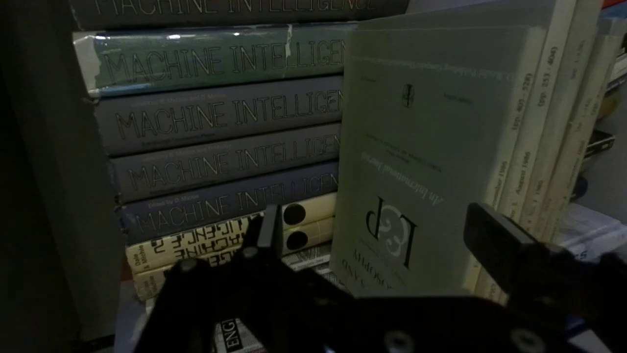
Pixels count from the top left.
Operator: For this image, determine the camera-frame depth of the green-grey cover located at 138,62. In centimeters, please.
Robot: 23 cm
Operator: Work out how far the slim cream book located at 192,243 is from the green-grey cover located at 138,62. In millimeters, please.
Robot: 158 mm
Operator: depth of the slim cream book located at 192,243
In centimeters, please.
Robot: 30 cm
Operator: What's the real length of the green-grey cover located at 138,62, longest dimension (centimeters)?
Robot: 19 cm
